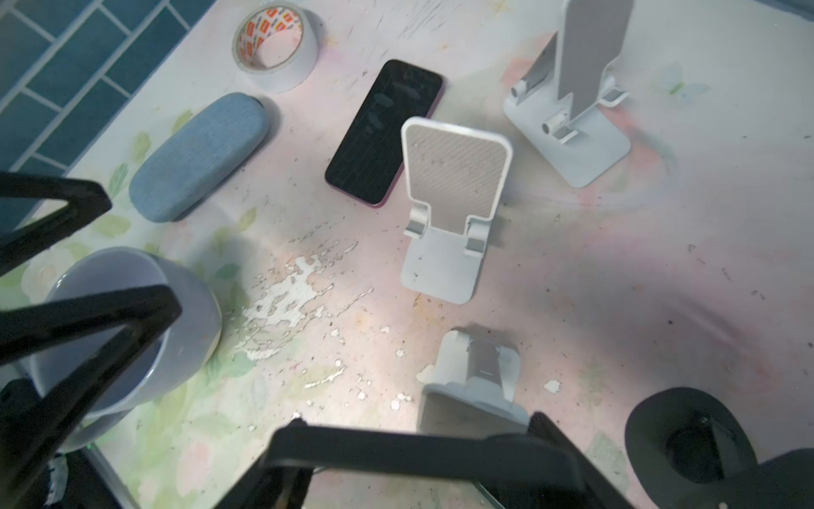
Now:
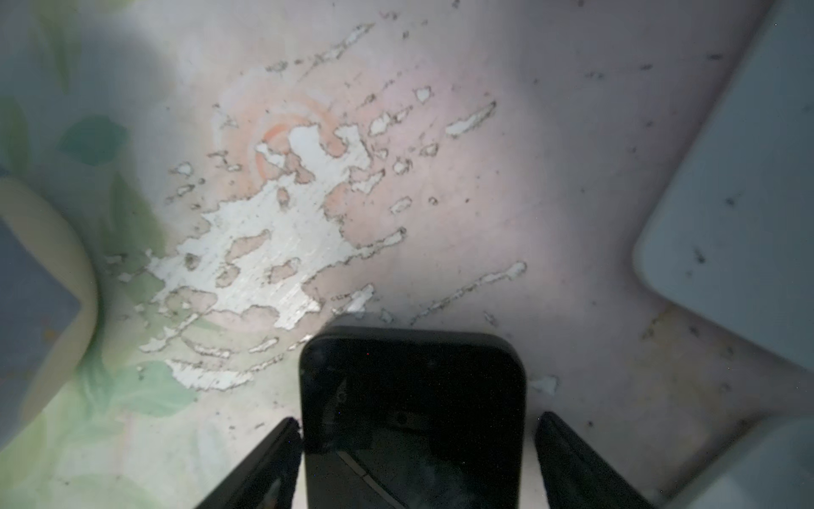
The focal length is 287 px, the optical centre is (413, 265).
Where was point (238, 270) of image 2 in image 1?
[276, 308]
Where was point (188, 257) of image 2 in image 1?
[258, 306]
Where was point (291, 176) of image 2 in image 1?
[296, 272]
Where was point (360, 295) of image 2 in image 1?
[319, 309]
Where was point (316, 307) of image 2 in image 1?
[303, 316]
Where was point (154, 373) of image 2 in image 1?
[239, 357]
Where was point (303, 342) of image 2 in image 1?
[299, 331]
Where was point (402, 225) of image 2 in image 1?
[332, 282]
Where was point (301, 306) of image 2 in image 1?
[298, 317]
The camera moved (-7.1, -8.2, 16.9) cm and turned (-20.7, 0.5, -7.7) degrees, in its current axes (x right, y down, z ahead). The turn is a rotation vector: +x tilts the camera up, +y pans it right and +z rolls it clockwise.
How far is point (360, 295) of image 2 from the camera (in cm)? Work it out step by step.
Match in image 1: (319, 309)
Lens distortion: small
With the camera's turn undone = (319, 309) rotated by (20.7, -0.5, 7.7) degrees = (316, 191)
Parallax in y = 191 - 295 = -104 px
Pixels from centre = 191 - 265 = -74 px
Depth = (focal length · move down - pixels from centre · move ahead) / parallax = (287 · (-8.2) - (-74) · 16.9) / (-104) = (-2353.4 - (-1250.6)) / (-104) = -1102.8 / (-104) = 10.6 cm
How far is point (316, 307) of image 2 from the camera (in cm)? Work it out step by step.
Match in image 1: (303, 316)
Lens distortion: small
With the camera's turn undone = (303, 316) rotated by (20.7, -0.5, 7.7) degrees = (300, 196)
Parallax in y = 196 - 307 = -111 px
Pixels from centre = 196 - 265 = -69 px
Depth = (focal length · move down - pixels from centre · move ahead) / parallax = (287 · (-8.2) - (-69) · 16.9) / (-111) = (-2353.4 - (-1166.1)) / (-111) = -1187.3 / (-111) = 10.7 cm
